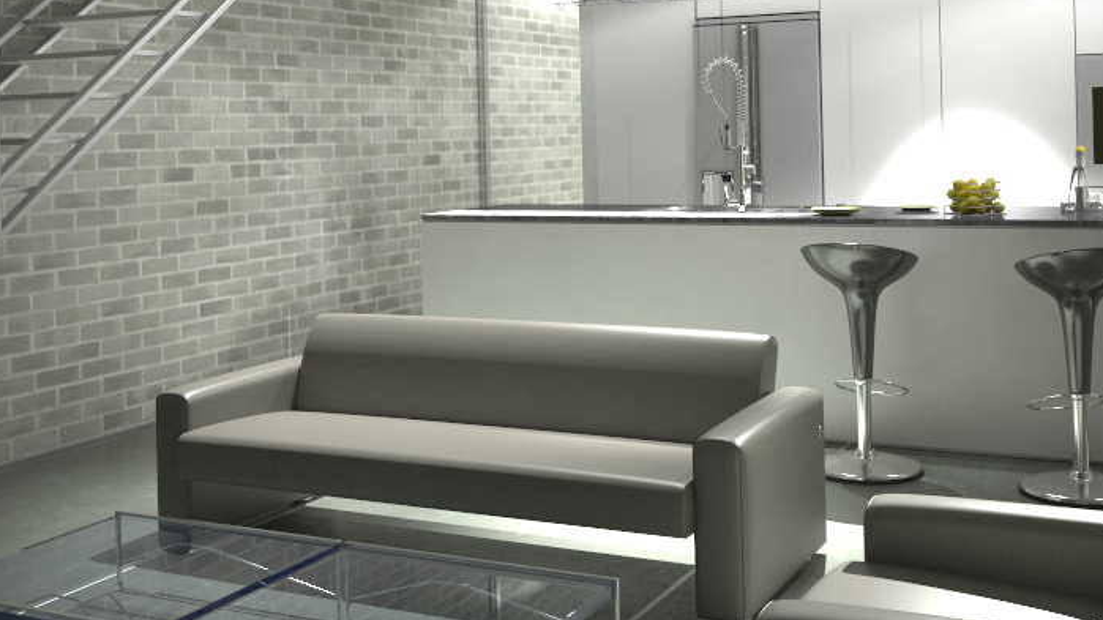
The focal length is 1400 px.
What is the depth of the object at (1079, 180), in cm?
616.0
